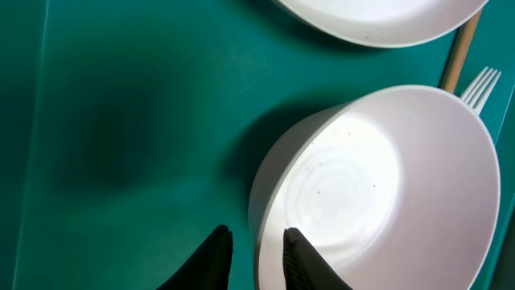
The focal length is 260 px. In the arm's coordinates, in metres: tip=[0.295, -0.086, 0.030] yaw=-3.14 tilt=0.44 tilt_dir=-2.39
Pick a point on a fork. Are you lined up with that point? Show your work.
Fork: at (475, 96)
Spot straight below the gripper: (232, 202)
Gap right in the image ≈ 0.153 m
Gap up in the image ≈ 0.055 m
Image right, in the arm's axes = (cos(yaw), sin(yaw)) = (cos(-3.14), sin(-3.14)) = (-1.000, -0.002)
Image up, in the arm's axes = (-sin(yaw), cos(yaw)) = (0.002, -1.000)
Move = gap right · image right + gap up · image up = 0.153 · (-1.000, -0.002) + 0.055 · (0.002, -1.000) = (-0.153, -0.055) m
New position = tip + move = (0.295, -0.086) + (-0.153, -0.055) = (0.142, -0.141) m
Length of the move = √((-0.153)² + (-0.055)²) = 0.163 m
Lined up (within 0.02 m)? 0.163 ≥ 0.02, so no
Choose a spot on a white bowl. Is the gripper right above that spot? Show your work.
White bowl: at (378, 174)
Spot straight below the gripper: (232, 202)
Gap right in the image ≈ 0.084 m
Gap up in the image ≈ 0.009 m
Image right, in the arm's axes = (cos(yaw), sin(yaw)) = (cos(-3.14), sin(-3.14)) = (-1.000, -0.002)
Image up, in the arm's axes = (-sin(yaw), cos(yaw)) = (0.002, -1.000)
Move = gap right · image right + gap up · image up = 0.084 · (-1.000, -0.002) + 0.009 · (0.002, -1.000) = (-0.084, -0.009) m
New position = tip + move = (0.295, -0.086) + (-0.084, -0.009) = (0.211, -0.095) m
Length of the move = √((-0.084)² + (-0.009)²) = 0.084 m
Lined up (within 0.02 m)? 0.084 ≥ 0.02, so no
